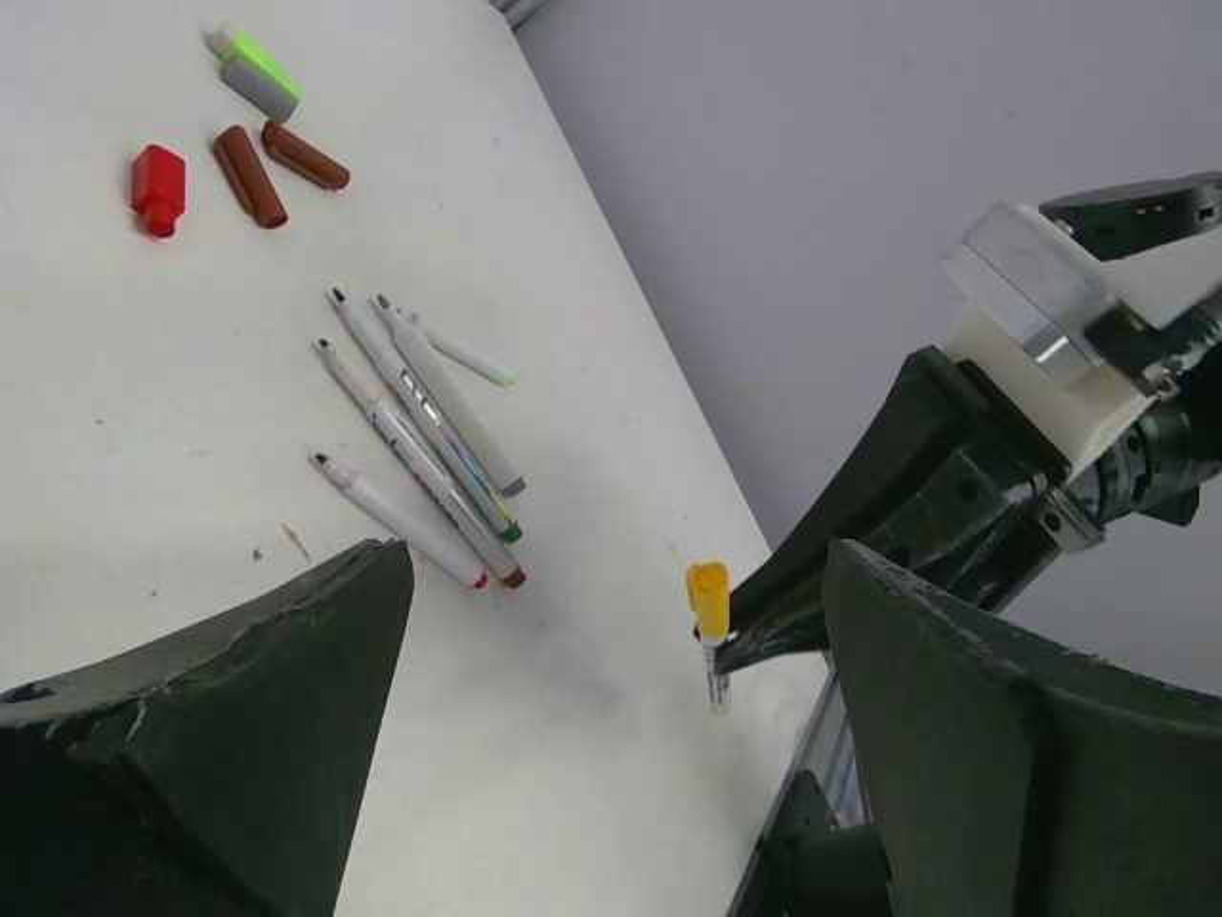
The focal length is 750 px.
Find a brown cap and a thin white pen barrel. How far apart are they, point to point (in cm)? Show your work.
Brown cap: at (239, 161), depth ≈ 29.7 cm
Thin white pen barrel: at (413, 344), depth ≈ 34.3 cm
Gap across the image ≈ 8.8 cm
Depth gap = 34.3 - 29.7 = 4.6 cm
Straight-line distance = √(gap across the image² + depth gap²) = √(8.8² + 4.6²) = 9.9 cm
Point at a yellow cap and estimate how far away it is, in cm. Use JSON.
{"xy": [707, 577], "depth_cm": 23.4}
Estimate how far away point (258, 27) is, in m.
0.365
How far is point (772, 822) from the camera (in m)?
0.448
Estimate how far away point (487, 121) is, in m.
0.566
